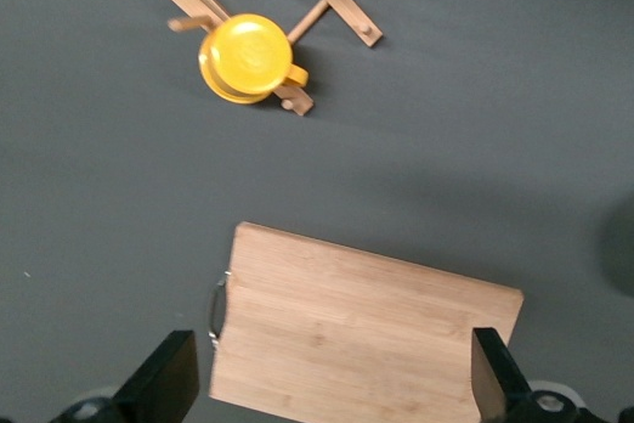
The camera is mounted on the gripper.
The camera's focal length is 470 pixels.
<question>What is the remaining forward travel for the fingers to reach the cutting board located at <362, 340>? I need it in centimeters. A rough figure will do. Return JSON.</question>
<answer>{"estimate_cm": 38}</answer>
